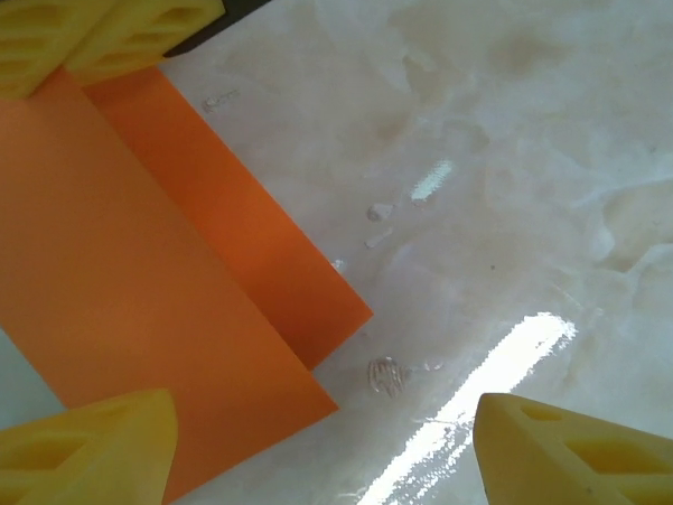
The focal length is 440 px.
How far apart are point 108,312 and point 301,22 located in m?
0.126

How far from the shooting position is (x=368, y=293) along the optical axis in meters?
0.155

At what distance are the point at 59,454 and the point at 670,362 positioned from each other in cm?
19.1

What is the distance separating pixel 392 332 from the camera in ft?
0.507

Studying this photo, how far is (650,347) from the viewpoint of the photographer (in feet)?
0.535

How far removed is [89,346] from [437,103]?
142mm

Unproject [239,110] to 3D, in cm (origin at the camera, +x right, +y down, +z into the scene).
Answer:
(-3.6, -5.2, 15.9)

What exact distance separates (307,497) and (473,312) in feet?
0.276

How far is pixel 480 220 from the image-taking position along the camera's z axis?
16.3 centimetres

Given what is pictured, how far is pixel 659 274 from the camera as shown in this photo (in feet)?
0.549

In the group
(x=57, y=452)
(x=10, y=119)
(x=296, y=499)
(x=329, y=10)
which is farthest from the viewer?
(x=329, y=10)

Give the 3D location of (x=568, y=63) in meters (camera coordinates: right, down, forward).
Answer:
(0.092, -0.075, 0.175)

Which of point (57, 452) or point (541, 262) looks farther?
point (541, 262)

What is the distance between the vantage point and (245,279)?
151 mm

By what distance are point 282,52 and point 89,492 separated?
151 millimetres

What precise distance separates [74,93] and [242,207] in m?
0.065

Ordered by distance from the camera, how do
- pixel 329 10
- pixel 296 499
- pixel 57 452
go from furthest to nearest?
pixel 329 10 > pixel 296 499 > pixel 57 452

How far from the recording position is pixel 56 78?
9.7cm

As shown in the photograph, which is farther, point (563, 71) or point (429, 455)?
point (563, 71)

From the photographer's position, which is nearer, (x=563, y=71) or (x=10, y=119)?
(x=10, y=119)

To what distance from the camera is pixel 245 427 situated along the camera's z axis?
0.112m

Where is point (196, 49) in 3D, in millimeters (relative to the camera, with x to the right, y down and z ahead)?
(-52, -75, 161)

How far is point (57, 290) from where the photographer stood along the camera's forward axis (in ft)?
0.356
